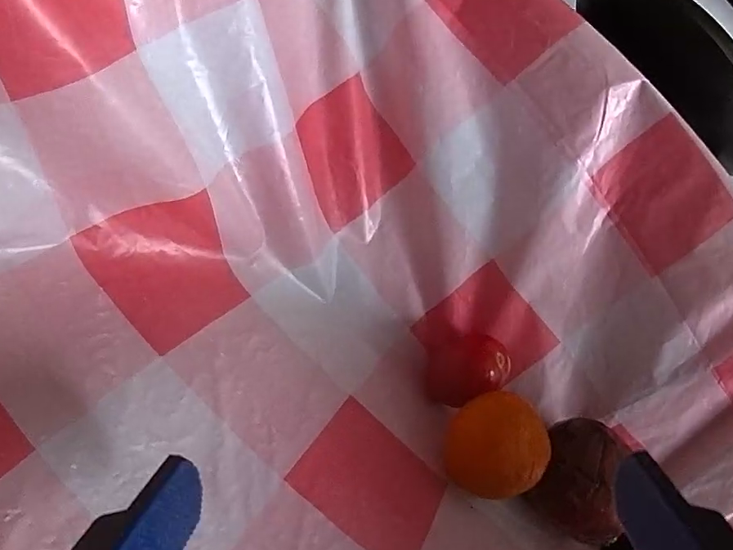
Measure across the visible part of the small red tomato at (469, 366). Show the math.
Actual span ≈ 4.0 cm
Endpoints: (426, 387), (505, 351)
Span in the image = √((505 − 426)² + (387 − 351)²) = 87 px
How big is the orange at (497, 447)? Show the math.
Actual span ≈ 4.4 cm
Endpoints: (497, 391), (497, 498)
Span in the image = 498 − 391 = 107 px
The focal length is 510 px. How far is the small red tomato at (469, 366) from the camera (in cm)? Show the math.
Distance = focal length × actual span ÷ span in the image = 510 × 4.0 ÷ 87 = 23.4 cm
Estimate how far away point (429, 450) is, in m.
0.21
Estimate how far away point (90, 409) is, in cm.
12.3
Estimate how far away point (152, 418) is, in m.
0.14
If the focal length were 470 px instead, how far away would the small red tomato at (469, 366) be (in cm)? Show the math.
Distance = focal length × actual span ÷ span in the image = 470 × 4.0 ÷ 87 = 21.6 cm
